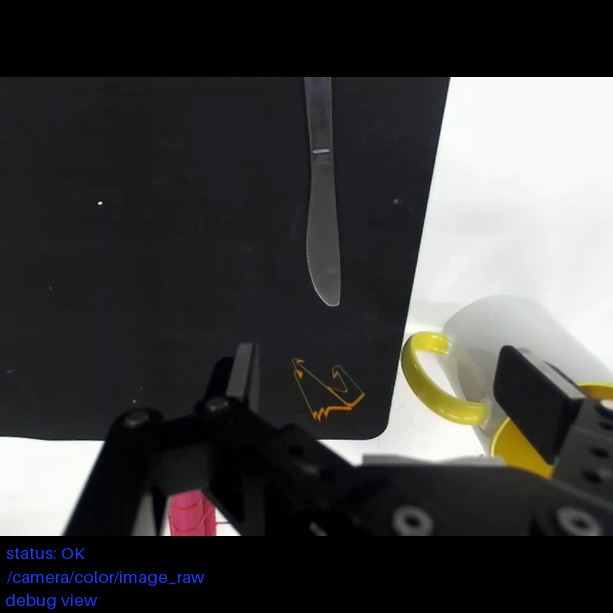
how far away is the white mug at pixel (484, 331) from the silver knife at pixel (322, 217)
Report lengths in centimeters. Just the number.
13.0

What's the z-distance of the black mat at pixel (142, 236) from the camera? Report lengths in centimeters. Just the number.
29.4

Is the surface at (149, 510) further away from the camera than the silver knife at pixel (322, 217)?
no

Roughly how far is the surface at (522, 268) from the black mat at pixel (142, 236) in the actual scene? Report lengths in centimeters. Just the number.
25.2

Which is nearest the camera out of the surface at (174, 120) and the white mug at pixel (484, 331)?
surface at (174, 120)

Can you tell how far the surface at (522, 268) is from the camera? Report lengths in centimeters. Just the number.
32.2

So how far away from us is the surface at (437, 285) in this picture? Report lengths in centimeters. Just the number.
32.6

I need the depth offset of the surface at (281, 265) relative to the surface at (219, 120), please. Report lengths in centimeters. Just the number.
4.7

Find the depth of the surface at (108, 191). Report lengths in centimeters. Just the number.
27.9

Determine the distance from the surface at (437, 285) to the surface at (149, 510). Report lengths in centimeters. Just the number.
27.4

